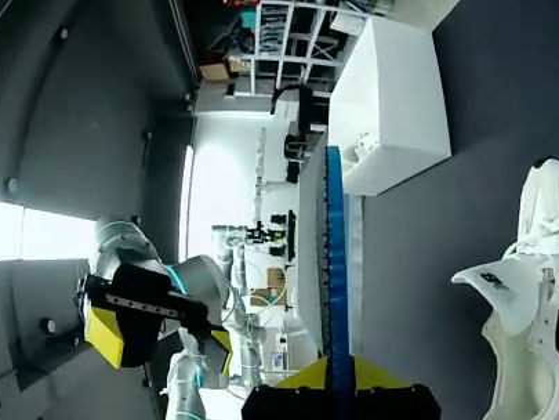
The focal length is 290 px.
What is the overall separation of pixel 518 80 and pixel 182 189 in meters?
4.795

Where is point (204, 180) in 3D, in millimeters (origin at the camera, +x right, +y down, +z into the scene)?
(-1211, -494, 4577)

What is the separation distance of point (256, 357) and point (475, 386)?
168.5 centimetres

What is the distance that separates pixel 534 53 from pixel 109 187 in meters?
4.312

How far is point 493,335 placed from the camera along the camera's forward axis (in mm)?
192

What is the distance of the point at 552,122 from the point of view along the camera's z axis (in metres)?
0.215

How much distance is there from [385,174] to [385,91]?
0.648 feet

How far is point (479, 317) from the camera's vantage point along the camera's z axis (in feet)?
1.084

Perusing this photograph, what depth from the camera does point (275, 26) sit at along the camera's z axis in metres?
3.090

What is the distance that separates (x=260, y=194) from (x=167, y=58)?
264.3cm

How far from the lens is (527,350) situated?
16.8 centimetres

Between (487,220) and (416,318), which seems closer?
(487,220)

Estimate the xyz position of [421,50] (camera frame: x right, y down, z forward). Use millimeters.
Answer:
(259, -334, 469)

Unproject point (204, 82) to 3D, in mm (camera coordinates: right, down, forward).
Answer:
(-1416, -2286, 4750)

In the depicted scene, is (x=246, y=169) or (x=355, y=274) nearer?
(x=355, y=274)

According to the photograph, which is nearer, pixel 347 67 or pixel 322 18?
pixel 347 67

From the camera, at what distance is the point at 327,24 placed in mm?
3346

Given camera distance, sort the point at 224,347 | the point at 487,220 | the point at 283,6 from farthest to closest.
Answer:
the point at 283,6 → the point at 487,220 → the point at 224,347

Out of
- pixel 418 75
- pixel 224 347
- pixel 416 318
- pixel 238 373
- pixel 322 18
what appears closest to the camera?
pixel 224 347

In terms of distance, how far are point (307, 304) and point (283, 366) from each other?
9.531 feet

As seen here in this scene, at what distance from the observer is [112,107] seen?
10.972ft

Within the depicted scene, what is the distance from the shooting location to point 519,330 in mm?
142

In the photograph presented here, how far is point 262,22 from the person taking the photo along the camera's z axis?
300.6cm
